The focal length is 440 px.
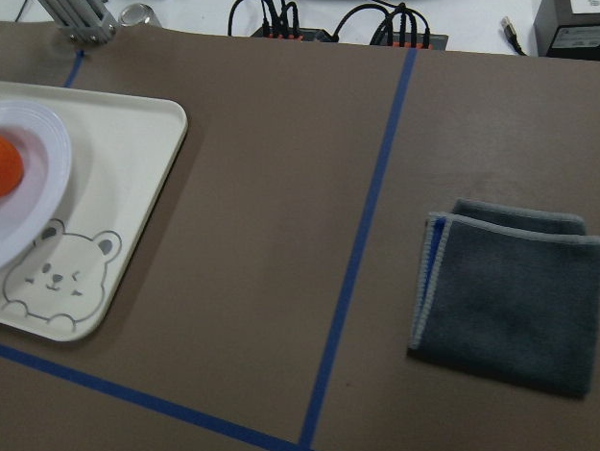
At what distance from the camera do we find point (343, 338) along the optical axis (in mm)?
357

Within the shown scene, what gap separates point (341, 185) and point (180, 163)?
17.1 cm

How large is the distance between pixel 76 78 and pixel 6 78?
0.348 ft

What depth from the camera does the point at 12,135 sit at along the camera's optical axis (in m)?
0.492

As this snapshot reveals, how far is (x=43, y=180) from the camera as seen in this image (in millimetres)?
480

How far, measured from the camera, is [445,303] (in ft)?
1.118

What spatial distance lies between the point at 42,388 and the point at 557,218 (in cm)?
45.8

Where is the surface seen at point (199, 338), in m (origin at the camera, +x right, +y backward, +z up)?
(-0.086, -0.381, -0.096)

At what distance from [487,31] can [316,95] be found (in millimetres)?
370

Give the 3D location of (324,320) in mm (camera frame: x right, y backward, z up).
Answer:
(21, -366, -78)

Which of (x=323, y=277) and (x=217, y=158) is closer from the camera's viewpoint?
(x=323, y=277)

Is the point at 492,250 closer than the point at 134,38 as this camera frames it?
Yes

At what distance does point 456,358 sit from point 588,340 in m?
0.093

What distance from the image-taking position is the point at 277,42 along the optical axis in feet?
1.646

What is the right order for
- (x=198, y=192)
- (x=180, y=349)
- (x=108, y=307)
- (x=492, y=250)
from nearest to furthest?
(x=492, y=250)
(x=180, y=349)
(x=108, y=307)
(x=198, y=192)

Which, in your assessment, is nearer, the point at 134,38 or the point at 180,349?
the point at 180,349

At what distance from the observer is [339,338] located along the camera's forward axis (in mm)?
358

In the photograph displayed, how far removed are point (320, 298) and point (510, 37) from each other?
1.717 feet

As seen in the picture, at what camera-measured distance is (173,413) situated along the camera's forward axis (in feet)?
1.180

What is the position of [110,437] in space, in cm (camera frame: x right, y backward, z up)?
(-15.4, -36.1, -17.2)

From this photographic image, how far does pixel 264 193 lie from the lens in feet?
1.397

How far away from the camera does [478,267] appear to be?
350 millimetres

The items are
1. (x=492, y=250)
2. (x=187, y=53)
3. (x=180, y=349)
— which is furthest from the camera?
(x=187, y=53)
